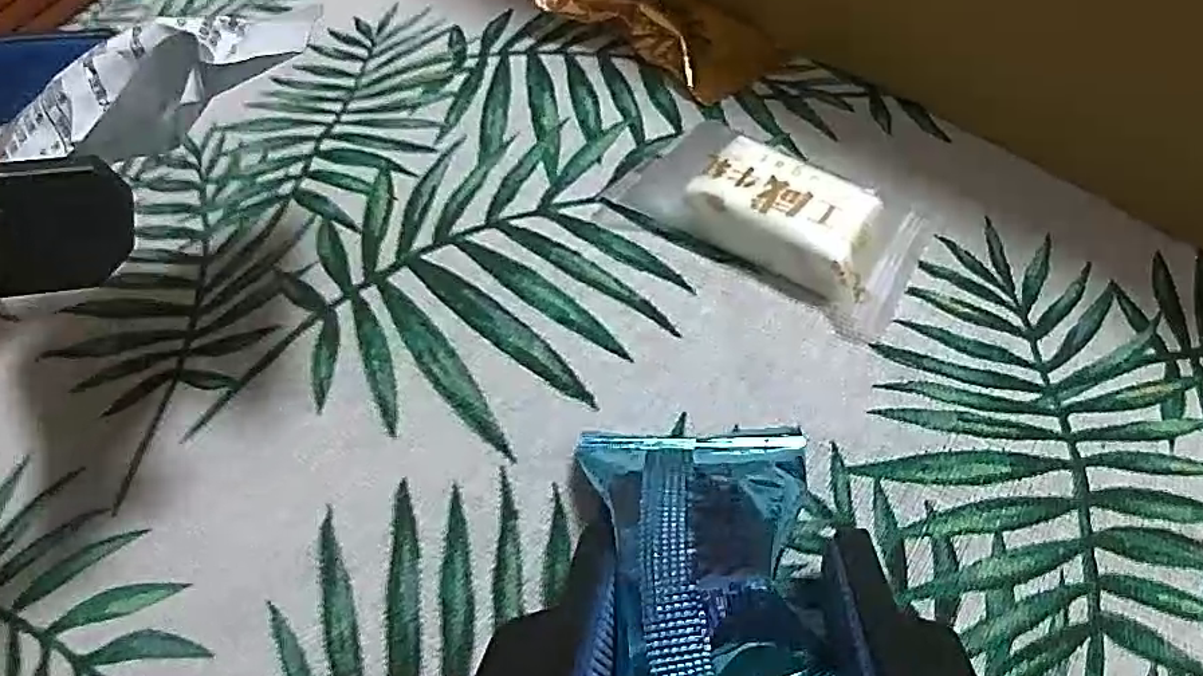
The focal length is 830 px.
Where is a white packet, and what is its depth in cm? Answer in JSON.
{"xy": [836, 242], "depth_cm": 16.3}
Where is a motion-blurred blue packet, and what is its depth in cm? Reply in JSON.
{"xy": [716, 653], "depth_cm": 10.7}
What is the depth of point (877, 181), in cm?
19.5
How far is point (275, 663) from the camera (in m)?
0.12
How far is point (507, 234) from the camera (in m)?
0.18
